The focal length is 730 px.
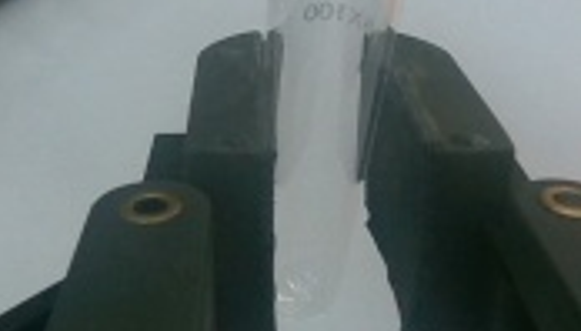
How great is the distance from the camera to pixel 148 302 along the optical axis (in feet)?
0.200

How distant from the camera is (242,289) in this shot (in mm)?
81

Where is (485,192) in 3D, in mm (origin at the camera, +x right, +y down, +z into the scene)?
(21, 3, 79)

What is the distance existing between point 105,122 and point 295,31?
0.194m

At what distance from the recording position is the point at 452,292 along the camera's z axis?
0.276 feet

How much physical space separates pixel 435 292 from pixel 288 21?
1.36 inches

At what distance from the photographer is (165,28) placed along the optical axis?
0.946 ft

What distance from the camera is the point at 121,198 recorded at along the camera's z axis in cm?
7.4

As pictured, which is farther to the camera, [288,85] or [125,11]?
[125,11]

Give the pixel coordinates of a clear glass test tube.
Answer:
(335,18)

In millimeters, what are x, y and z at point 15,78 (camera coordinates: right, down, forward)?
(-107, -34, 275)

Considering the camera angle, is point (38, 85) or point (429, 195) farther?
point (38, 85)

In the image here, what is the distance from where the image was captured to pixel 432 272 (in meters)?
0.083

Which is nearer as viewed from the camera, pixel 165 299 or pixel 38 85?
pixel 165 299

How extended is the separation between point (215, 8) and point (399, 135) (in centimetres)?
22.1

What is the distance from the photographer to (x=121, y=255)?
0.067 m

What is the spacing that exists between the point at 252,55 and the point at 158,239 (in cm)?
3.5

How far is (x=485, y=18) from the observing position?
28.6cm
